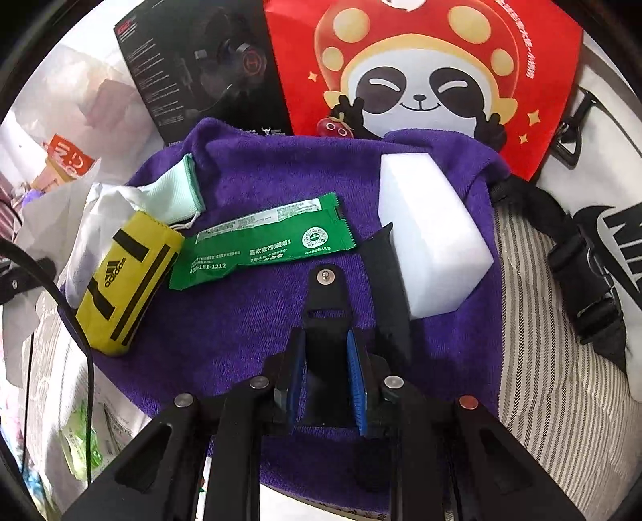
How far from the camera would you say the sponge block at (429, 240) is? In centimetres, please. 9.0 centimetres
Which one is farther, camera-wise: the sock at (173, 196) or the rivet at (326, 276)? The sock
Report the point-to-point distance between the sock at (173, 196) and the sponge block at (429, 240). In centimetres, please. 20.8 centimetres
how far away is the spot at pixel (333, 116) from the purple towel at (240, 320)
In centimetres, please. 17.0 centimetres
What's the z-distance of the green sachet at (261, 244) from the camera? In centimetres, please. 16.0 centimetres
How much larger is the depth of the spot at pixel (273, 64) than that of the spot at pixel (346, 451)? In centimetres, please. 5.5 centimetres
From the camera, how far is the purple towel at (240, 320)? In centimetres, please. 14.0 centimetres
Give me the range from the camera to the spot at pixel (206, 177). In centimetres, please. 20.2 centimetres
